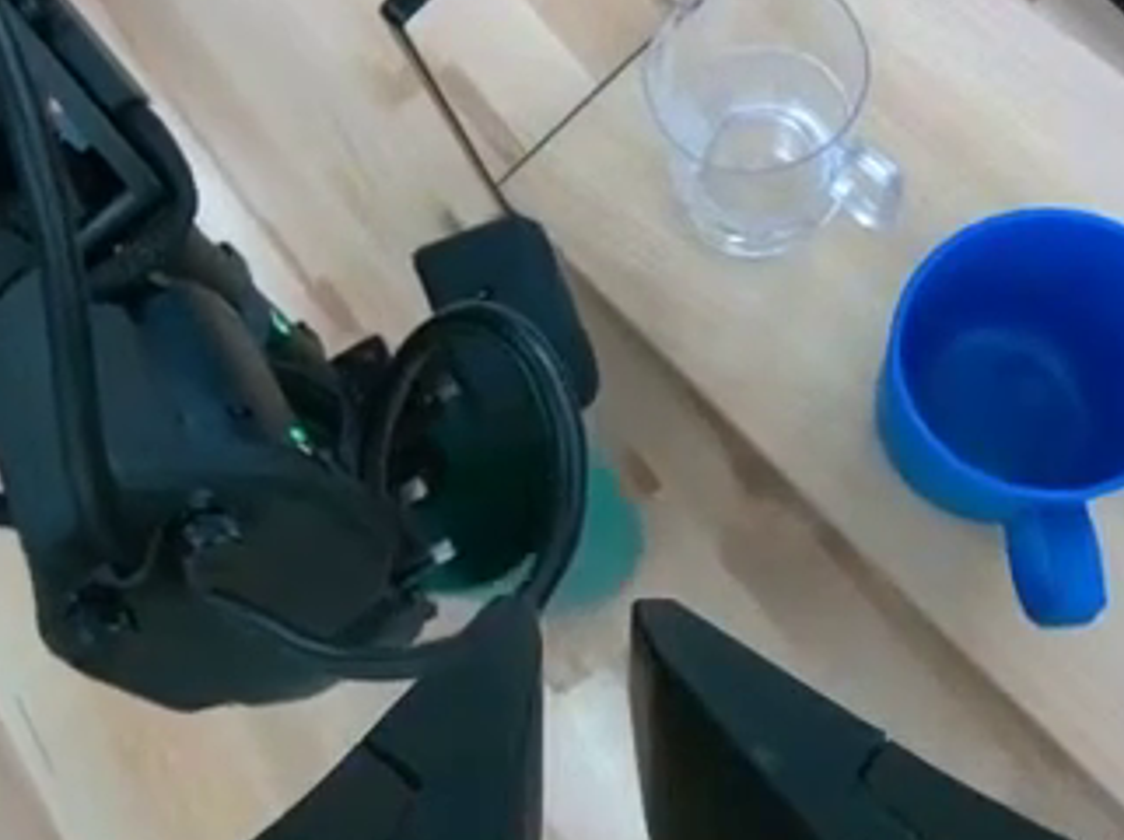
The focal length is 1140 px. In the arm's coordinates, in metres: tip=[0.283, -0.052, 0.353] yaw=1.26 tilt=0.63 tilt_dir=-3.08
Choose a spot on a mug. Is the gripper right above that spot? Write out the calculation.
Mug: pixel (1052, 351)
Where the gripper would land: (759, 697)
Error right in the picture ≈ 0.108 m
Error up in the picture ≈ 0.119 m
Picture right, in the arm's axes = (cos(yaw), sin(yaw)) = (cos(1.26), sin(1.26)) = (0.306, 0.952)
Picture up, in the arm's axes = (-sin(yaw), cos(yaw)) = (-0.952, 0.306)
Move = error right · picture right + error up · picture up = 0.108 · (0.306, 0.952) + 0.119 · (-0.952, 0.306) = (-0.080, 0.139) m
New position = tip + move = (0.283, -0.052) + (-0.080, 0.139) = (0.203, 0.087) m
Distance to move = √((-0.080)² + 0.139²) = 0.160 m
Lined up (within 0.02 m)? 0.160 ≥ 0.02, so no
